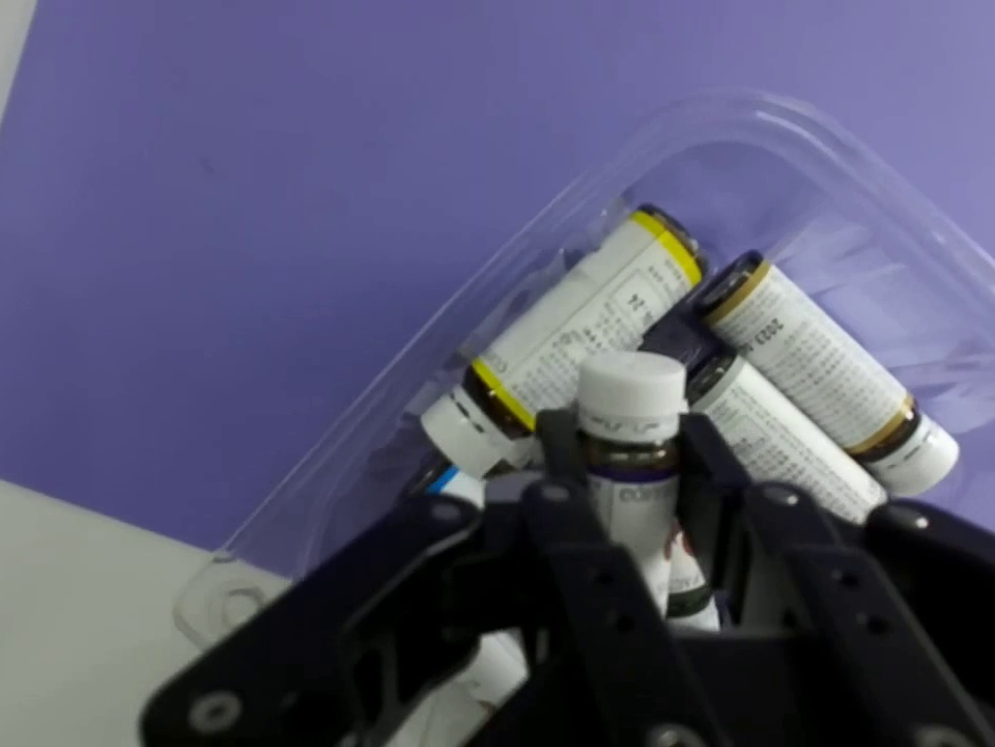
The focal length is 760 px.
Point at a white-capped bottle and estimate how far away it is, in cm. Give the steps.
Position in the image: (756, 309)
Opposite edges: (718, 276), (943, 479)
Apparent size = sqrt((943 - 718)^2 + (479 - 276)^2) = 303 px
Actual size ≈ 8.2 cm
Distance = focal length * actual size / apparent size = 760 * 8.2 / 303 = 20.6 cm
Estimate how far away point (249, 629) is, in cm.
9.4
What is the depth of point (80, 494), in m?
0.233
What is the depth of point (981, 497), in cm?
22.8
